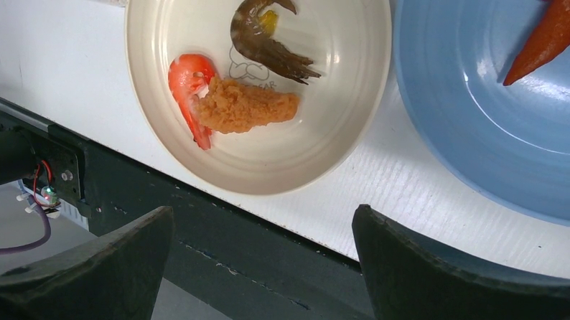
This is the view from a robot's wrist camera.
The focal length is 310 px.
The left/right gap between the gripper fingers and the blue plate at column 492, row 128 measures 0.128 metres right.
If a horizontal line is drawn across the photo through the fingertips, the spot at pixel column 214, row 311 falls below it.
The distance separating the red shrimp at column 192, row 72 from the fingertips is 0.145 metres.
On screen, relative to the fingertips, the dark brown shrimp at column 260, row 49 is higher.
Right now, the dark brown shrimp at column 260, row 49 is 0.120 metres from the gripper tips.
